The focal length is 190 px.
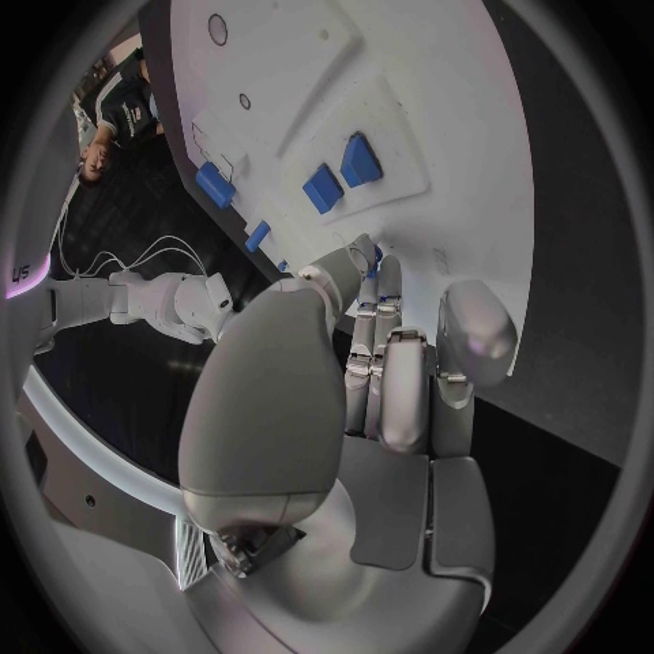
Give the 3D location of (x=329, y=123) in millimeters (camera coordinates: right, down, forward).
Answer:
(0, -90, 78)

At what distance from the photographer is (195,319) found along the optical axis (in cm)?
29.5

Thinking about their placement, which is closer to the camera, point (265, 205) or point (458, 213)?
point (458, 213)

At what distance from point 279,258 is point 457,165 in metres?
0.290

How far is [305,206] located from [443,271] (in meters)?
0.124

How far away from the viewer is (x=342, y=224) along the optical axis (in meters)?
0.154

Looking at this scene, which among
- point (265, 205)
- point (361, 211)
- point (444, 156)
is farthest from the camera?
point (265, 205)

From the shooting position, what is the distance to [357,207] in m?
0.118

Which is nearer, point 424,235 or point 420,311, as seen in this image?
point 424,235

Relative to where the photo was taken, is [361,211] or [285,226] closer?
[361,211]

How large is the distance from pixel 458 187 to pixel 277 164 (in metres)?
0.149

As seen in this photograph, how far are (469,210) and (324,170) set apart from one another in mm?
89

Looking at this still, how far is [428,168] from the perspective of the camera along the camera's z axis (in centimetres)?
7.4

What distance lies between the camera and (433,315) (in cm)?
16.0

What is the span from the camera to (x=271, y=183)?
0.171 meters

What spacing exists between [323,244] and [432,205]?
13.3cm

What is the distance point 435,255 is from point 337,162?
81 millimetres

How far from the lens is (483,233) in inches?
2.98

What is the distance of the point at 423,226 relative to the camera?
10.2cm

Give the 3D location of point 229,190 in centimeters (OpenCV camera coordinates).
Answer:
(-14.7, -16.3, 22.2)

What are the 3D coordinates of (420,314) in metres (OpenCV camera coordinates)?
(0.093, -0.011, 0.174)

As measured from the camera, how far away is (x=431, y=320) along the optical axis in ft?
0.556

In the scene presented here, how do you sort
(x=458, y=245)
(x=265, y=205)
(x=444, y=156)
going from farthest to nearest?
(x=265, y=205) → (x=458, y=245) → (x=444, y=156)
